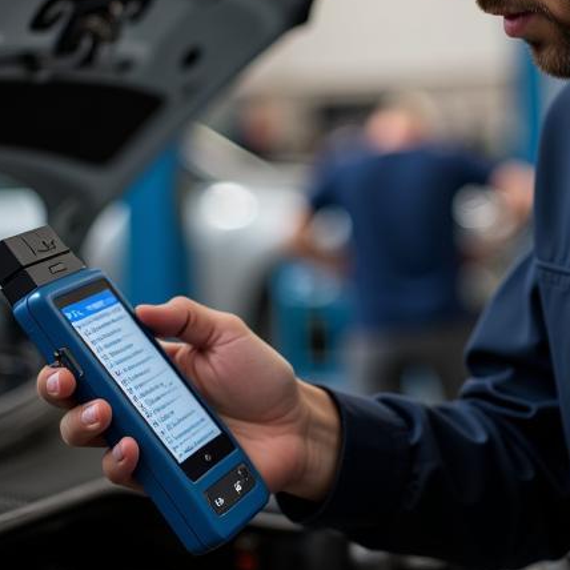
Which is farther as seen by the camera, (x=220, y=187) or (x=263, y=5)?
(x=220, y=187)

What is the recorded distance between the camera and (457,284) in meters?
5.14

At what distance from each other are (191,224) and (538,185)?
2.70 metres

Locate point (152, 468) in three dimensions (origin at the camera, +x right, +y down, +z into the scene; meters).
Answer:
(-0.11, 0.16, 1.27)

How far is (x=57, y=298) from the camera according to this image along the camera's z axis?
4.19 feet

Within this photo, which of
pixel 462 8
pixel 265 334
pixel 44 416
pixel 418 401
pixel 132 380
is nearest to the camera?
pixel 132 380

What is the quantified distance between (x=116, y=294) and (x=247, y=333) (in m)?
0.16

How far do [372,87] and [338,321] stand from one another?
6755 millimetres

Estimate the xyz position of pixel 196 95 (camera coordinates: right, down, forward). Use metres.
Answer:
(-0.12, -0.25, 1.85)

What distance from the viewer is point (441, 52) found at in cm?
1285

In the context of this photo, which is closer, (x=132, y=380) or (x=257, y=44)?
(x=132, y=380)

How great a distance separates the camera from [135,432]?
1268mm

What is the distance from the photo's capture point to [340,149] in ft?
18.1

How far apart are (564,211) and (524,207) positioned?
3316mm

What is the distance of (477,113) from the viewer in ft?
41.7

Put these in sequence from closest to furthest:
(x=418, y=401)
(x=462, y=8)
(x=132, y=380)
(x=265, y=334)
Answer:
(x=132, y=380)
(x=418, y=401)
(x=265, y=334)
(x=462, y=8)

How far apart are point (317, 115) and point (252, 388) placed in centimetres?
1208

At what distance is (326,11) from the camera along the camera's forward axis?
13.2 metres

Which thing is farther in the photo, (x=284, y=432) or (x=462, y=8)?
(x=462, y=8)

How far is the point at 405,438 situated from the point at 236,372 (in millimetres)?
198

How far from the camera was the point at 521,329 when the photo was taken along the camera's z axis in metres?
1.58

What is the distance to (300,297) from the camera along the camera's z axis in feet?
21.3

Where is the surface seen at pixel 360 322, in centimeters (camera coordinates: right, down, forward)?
(28, 14, 520)
